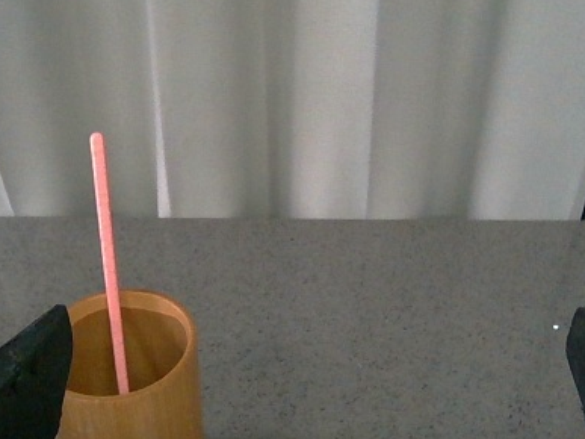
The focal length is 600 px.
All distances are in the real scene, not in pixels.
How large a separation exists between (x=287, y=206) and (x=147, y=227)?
154mm

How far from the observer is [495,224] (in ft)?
2.13

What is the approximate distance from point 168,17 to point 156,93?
0.248 ft

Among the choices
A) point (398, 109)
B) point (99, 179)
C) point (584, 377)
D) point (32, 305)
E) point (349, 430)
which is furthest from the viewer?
point (398, 109)

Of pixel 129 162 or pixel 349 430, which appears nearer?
pixel 349 430

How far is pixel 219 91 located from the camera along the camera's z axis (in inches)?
22.77

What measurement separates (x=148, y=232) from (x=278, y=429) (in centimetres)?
27.8

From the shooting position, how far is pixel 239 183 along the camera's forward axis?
64.3cm

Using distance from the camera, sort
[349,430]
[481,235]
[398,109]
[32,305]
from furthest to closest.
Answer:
[481,235] → [398,109] → [32,305] → [349,430]

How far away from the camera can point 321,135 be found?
60.7cm

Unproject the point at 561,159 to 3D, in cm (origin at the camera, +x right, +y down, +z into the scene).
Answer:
(27.4, -6.2, 62.6)

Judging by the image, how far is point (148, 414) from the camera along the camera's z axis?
0.29m

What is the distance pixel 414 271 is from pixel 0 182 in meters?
0.44

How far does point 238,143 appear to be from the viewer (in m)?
0.62

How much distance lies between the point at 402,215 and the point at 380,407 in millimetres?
267

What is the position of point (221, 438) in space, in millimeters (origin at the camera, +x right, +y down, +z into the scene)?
(-49, 150, 418)

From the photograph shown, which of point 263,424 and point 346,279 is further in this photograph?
point 346,279

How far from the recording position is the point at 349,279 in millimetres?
567

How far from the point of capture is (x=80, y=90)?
59.5cm

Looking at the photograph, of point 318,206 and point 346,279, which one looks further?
point 318,206

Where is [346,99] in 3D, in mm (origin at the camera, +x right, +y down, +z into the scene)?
(52, -116, 580)

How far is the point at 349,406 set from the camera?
0.44 m

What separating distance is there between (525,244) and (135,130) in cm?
41.6
